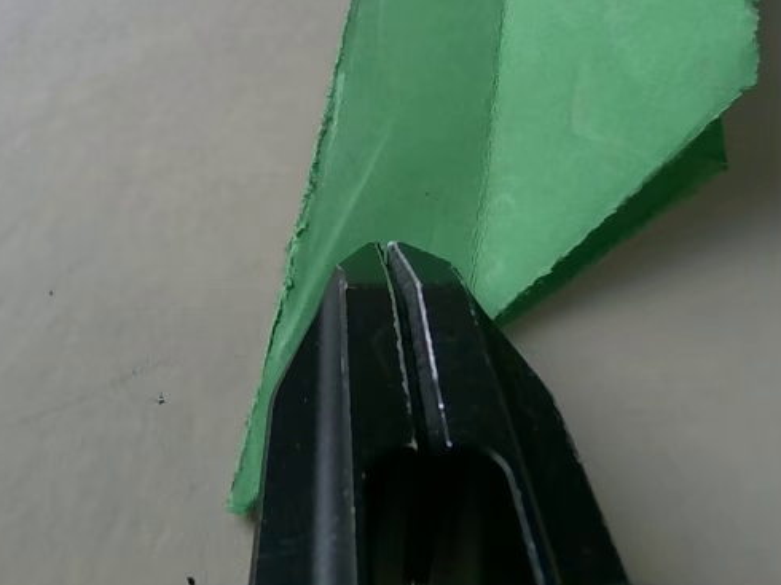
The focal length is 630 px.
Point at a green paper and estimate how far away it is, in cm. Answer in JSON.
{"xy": [547, 54], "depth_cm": 11.7}
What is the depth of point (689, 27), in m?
0.099
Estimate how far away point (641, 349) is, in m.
0.094
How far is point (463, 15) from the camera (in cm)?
12.8
